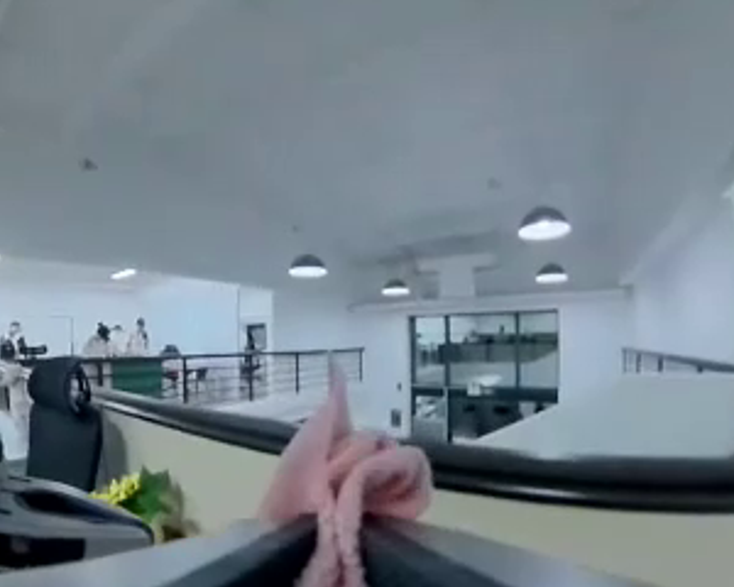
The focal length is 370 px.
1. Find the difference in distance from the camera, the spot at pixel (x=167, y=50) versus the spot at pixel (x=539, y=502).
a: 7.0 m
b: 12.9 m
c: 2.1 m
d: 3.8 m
c
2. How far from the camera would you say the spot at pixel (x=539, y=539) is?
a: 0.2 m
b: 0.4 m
b
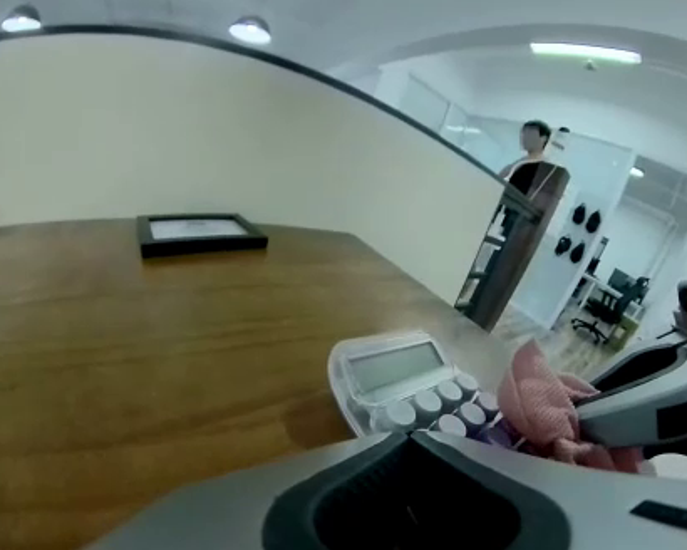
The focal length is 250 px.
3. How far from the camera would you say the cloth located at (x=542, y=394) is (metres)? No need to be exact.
0.1 m
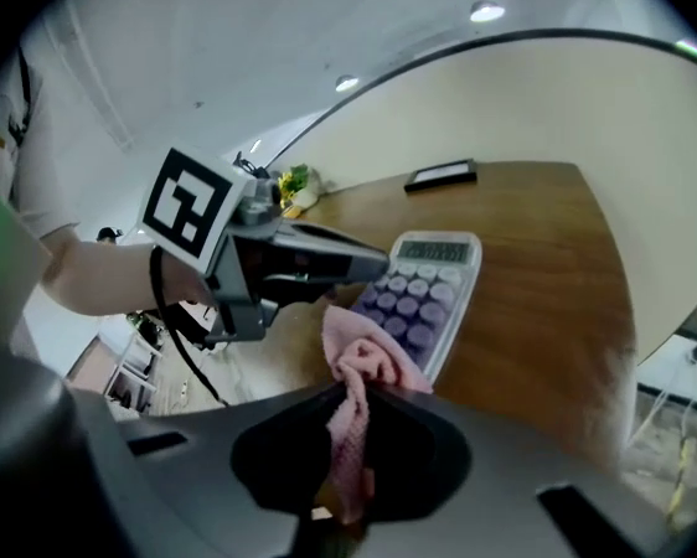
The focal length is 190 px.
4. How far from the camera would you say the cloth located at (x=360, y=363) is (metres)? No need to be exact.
0.1 m
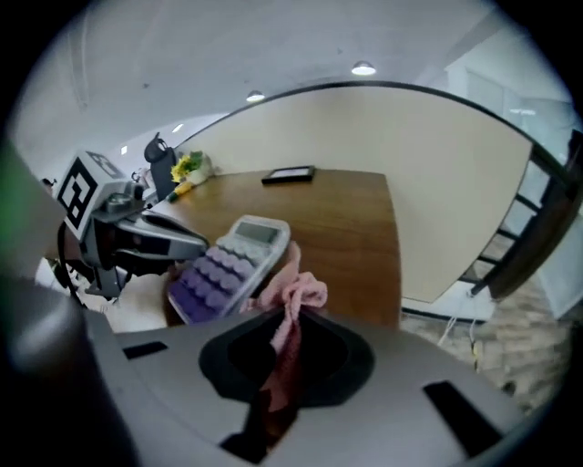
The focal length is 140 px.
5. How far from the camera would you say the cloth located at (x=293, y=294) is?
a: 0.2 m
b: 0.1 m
b
